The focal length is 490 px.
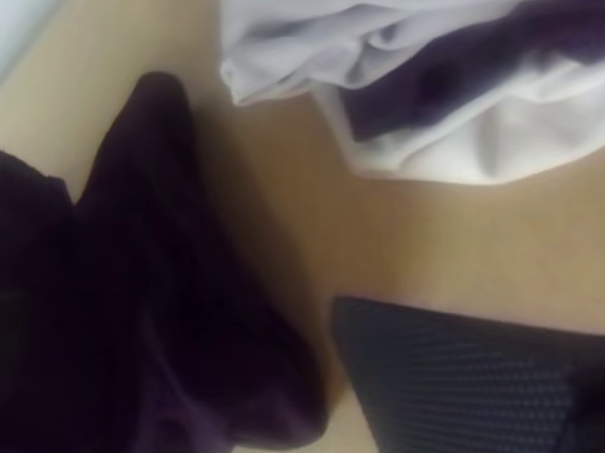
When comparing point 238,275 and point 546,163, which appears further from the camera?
point 238,275

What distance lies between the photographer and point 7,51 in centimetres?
52.8

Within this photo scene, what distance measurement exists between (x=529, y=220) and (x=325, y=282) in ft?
0.283

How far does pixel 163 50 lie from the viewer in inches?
10.34

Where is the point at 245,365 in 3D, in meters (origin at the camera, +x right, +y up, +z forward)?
(-0.019, -0.050, 0.169)

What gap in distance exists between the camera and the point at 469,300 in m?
0.173

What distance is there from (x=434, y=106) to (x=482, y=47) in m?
0.027

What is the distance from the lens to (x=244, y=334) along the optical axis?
17.3cm

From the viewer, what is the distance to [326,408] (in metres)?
0.186

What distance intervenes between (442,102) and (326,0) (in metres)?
0.053

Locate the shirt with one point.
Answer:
(142, 327)

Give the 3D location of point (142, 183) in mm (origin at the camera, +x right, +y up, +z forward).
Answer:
(-64, 17, 188)

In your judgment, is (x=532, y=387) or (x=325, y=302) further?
(x=325, y=302)

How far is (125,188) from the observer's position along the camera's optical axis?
0.191 m

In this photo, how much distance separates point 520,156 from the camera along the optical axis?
160 mm

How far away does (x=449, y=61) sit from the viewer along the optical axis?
147 mm

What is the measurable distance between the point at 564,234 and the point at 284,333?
0.367 ft

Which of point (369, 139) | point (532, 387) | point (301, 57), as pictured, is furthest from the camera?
point (369, 139)
